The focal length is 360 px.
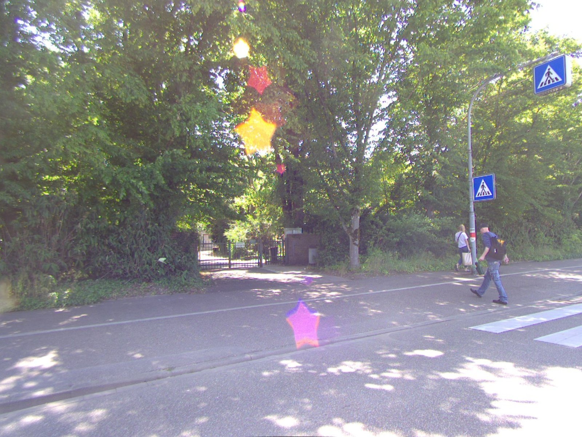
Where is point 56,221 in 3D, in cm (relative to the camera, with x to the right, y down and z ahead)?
(-564, 7, 865)

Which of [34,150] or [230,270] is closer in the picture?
[34,150]

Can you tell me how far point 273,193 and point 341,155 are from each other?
972 centimetres

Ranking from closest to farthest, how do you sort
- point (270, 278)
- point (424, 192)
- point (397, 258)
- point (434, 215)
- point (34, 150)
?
point (34, 150) → point (270, 278) → point (397, 258) → point (424, 192) → point (434, 215)

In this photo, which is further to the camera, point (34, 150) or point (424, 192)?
point (424, 192)

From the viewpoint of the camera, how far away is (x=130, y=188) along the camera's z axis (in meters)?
8.12

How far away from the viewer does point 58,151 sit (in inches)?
328

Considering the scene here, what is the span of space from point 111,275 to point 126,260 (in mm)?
759

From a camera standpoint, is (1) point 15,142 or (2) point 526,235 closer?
(1) point 15,142

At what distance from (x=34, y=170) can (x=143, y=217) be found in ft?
8.81

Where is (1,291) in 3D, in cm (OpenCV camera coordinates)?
(-566, 138, 704)

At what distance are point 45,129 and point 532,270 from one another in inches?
583

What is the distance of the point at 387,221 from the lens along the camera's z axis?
1430 cm

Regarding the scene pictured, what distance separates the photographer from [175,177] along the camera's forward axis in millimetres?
9946

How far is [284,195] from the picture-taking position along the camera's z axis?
2257cm

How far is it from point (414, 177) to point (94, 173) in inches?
474

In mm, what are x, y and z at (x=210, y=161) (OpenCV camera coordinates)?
(-2080, -1396, 9248)

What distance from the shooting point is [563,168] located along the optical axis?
68.9ft

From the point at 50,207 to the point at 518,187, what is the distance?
835 inches

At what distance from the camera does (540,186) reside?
20.3 m

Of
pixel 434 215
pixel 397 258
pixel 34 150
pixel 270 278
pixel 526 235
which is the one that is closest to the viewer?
pixel 34 150

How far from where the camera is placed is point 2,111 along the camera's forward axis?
889 cm

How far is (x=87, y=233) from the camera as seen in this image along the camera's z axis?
9017 mm
